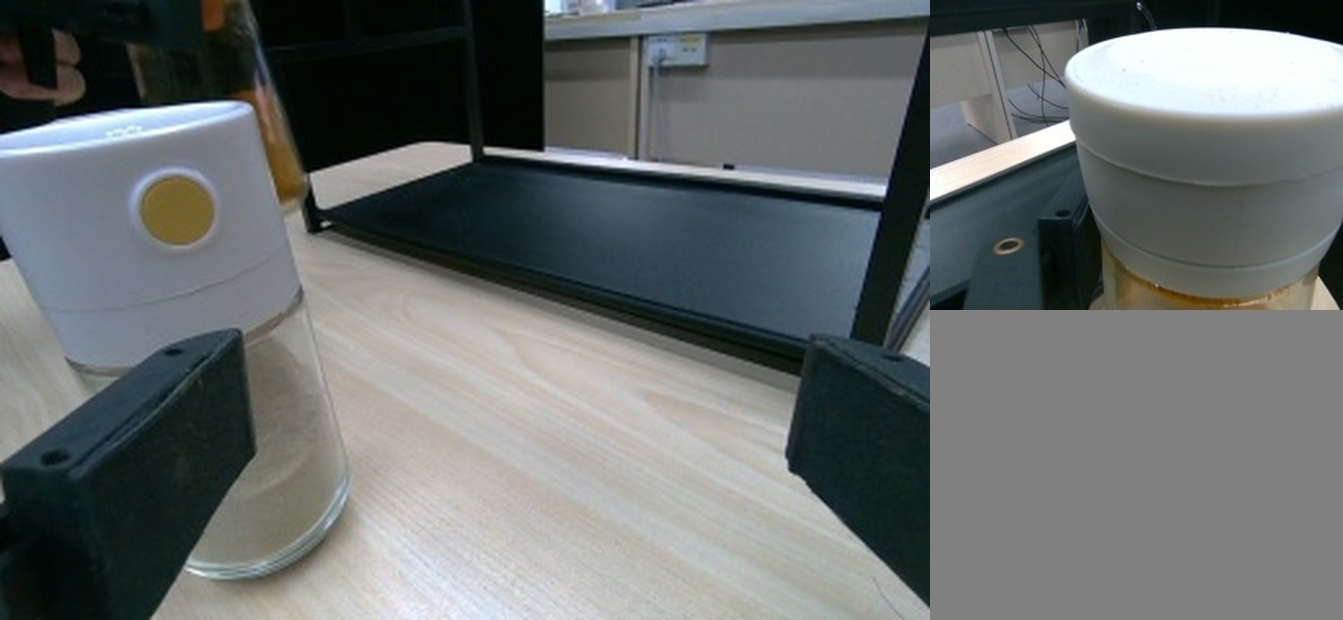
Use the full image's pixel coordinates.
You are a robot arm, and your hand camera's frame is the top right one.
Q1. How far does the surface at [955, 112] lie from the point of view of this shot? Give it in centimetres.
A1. roughly 227.3 cm

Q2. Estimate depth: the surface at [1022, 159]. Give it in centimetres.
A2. roughly 43.3 cm

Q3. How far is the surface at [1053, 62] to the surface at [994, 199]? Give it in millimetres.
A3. roughly 1460 mm

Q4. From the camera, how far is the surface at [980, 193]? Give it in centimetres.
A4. roughly 36.7 cm

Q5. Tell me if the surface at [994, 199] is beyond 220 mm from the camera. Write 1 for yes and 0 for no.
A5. 1

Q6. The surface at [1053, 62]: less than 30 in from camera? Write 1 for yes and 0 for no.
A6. 0

